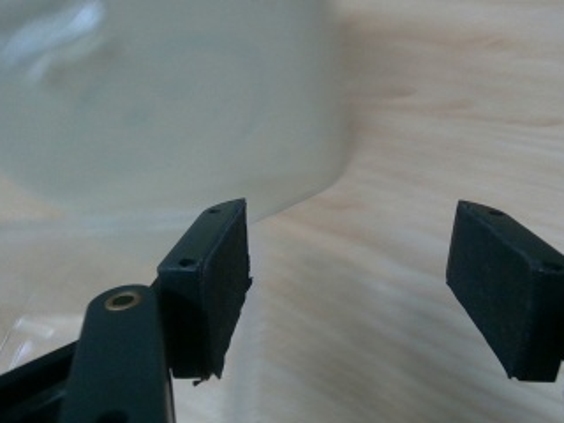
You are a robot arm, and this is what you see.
**Determine whether point (7, 307) is located at a distance greater than 40 centimetres from the camera. (Y/N)**
N

**Is point (476, 134) at less than 40 centimetres from the camera? (Y/N)**
Y

**How far from point (541, 325) is point (178, 316)?**
roughly 6.4 centimetres

